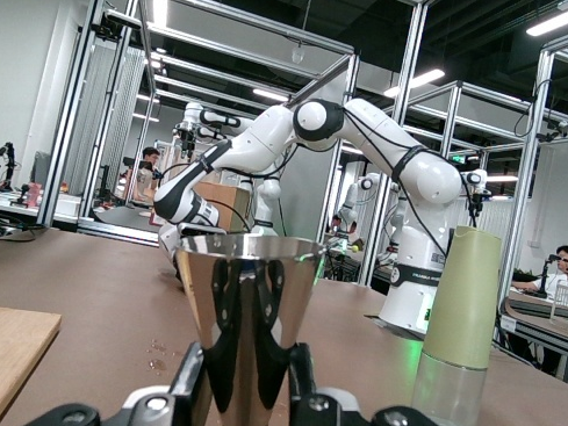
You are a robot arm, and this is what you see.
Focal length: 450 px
What's the distance to the surface at x=412, y=160 from the camera position?
approximately 98.2 cm
From this vantage point, how far off is the surface at x=329, y=201?
approximately 248.9 cm
I need the actual distance from the surface at x=524, y=382 to the surface at x=547, y=44, not the on-screen one.
approximately 158.2 cm
Is the surface at x=547, y=44 farther from the camera than the surface at x=321, y=118, or is it the other way around?
the surface at x=547, y=44
Let me know the depth of the surface at x=278, y=139.
approximately 109.9 cm
Depth estimate for the surface at x=524, y=382, please.
approximately 80.4 cm
Depth of the surface at x=94, y=359 from the viewer?
approximately 50.8 cm
Compute the norm of the vector from the surface at x=329, y=201 to the surface at x=94, y=359.
approximately 204.8 cm
